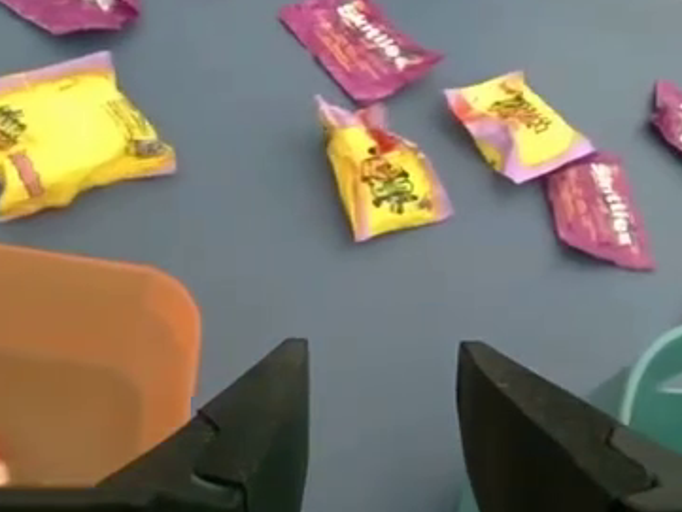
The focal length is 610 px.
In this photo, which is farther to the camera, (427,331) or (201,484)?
(427,331)

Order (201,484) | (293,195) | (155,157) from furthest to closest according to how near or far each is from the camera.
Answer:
(293,195) > (155,157) > (201,484)

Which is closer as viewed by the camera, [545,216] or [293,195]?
[293,195]

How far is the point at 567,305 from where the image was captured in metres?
0.333

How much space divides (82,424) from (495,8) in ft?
1.301

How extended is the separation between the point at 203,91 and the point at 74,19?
0.070m

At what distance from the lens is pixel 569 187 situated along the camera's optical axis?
0.370 m

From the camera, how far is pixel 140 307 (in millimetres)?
193

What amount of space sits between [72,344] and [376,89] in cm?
22.3

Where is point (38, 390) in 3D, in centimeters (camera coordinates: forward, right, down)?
(21.5, -10.7, 4.8)

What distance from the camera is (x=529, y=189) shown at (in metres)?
0.367

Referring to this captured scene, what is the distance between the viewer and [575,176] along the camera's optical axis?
37.6cm

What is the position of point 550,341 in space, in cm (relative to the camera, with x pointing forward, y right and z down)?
(31.6, 10.8, 4.4)

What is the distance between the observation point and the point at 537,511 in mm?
75

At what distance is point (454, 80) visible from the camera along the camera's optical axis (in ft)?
1.286

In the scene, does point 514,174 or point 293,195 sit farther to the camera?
point 514,174

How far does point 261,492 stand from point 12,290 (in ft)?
0.502

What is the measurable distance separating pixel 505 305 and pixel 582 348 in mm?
49

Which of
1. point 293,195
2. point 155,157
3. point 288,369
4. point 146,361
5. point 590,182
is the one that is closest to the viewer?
point 288,369

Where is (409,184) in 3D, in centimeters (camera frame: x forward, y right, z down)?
(31.6, 3.5, -3.7)

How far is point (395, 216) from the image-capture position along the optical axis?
0.309m

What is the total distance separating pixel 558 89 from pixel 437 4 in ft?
0.340

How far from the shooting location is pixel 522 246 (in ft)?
1.122
